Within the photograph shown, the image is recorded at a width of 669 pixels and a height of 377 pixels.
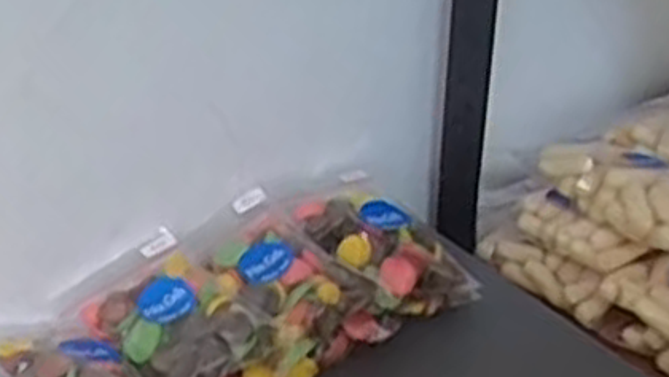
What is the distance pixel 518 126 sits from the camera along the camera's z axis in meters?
0.814

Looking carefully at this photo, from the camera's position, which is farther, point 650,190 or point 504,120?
point 504,120

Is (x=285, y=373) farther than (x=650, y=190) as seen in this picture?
No

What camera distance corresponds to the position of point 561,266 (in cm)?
62.8

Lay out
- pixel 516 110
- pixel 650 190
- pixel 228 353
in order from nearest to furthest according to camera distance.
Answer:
1. pixel 228 353
2. pixel 650 190
3. pixel 516 110

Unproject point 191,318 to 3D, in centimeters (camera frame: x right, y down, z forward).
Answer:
(-7.1, 6.5, 51.4)

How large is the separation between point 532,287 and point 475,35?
163mm

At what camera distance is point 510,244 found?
653mm

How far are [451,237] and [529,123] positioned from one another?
184 mm

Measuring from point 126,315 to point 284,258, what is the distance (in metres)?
0.087

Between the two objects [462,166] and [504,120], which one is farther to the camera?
[504,120]

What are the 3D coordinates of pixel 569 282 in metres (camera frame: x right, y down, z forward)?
(0.139, 0.056, 0.622)

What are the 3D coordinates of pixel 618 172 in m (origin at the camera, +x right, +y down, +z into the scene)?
(0.162, -0.009, 0.599)

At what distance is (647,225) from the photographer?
58.3 centimetres

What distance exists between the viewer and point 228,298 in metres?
0.516

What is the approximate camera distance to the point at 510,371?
21.50 inches

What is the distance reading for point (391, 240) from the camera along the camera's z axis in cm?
56.3

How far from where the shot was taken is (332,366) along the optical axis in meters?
0.545

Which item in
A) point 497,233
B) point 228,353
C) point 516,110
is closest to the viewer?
point 228,353

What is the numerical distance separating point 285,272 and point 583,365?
0.164 metres

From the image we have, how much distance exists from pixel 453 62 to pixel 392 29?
0.042 m

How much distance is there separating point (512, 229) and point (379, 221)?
0.355 feet

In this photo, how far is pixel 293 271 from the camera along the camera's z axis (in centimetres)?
53.7
